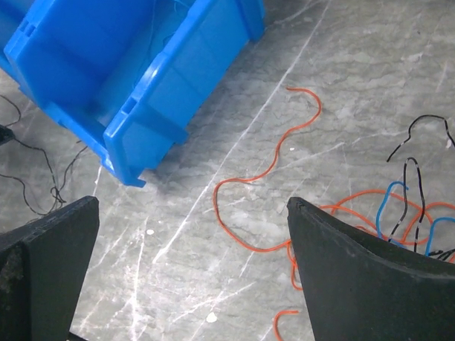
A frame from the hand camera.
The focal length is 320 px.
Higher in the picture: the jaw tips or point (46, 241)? The jaw tips
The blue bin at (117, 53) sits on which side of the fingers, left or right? Left
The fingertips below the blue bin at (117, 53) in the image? Yes
